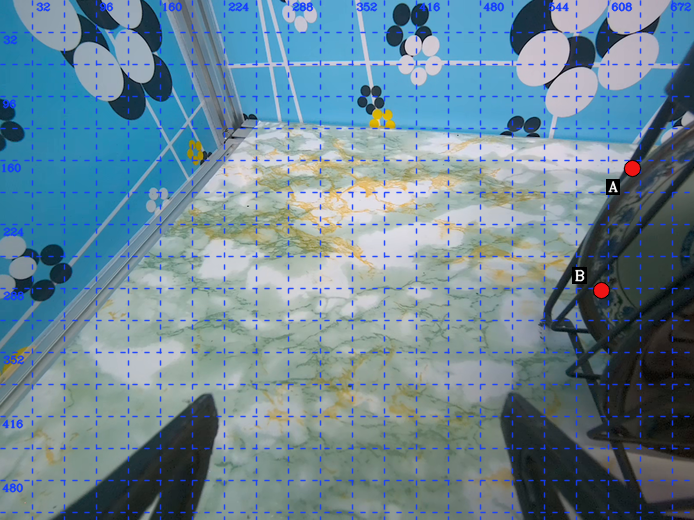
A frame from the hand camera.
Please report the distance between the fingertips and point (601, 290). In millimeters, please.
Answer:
around 150 mm
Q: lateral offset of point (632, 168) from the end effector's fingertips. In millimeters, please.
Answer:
right: 134 mm
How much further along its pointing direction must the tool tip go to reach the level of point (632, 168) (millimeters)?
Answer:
around 77 mm
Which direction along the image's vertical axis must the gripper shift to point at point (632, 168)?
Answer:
up
